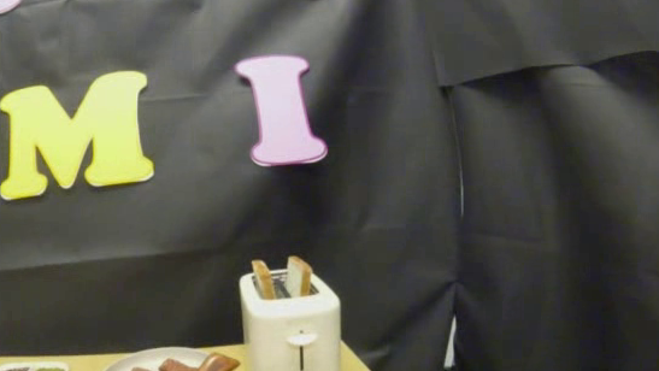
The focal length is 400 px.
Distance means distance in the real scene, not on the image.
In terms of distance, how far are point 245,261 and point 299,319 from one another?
1.244 feet

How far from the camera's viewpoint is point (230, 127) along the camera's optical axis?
32.32 inches

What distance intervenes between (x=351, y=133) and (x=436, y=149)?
0.735ft

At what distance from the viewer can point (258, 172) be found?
81.5 cm

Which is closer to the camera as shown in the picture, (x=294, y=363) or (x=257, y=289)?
(x=294, y=363)

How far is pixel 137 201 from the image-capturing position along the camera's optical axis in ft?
2.40

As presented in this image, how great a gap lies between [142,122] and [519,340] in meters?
1.01

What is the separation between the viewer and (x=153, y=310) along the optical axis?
70.9cm

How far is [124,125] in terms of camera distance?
29.65 inches

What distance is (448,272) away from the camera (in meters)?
0.96

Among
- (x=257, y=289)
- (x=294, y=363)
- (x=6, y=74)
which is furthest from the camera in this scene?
(x=6, y=74)

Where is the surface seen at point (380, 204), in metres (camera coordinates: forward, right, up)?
(0.933, 0.123, -0.047)

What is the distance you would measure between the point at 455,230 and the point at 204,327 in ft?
2.20

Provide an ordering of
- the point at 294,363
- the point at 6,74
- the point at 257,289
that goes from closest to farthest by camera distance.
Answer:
the point at 294,363, the point at 257,289, the point at 6,74

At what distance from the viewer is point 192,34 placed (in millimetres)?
837

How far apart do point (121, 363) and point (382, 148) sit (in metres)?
0.78

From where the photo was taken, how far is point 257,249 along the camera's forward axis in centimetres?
81.0

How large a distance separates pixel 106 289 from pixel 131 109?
458 mm

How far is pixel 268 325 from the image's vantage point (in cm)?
44.2

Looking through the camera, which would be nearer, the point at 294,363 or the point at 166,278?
the point at 294,363

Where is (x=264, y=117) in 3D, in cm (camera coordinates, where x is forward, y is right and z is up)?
(83.8, -13.3, 17.2)

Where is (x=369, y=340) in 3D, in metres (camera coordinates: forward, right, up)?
(0.925, 0.120, -0.438)
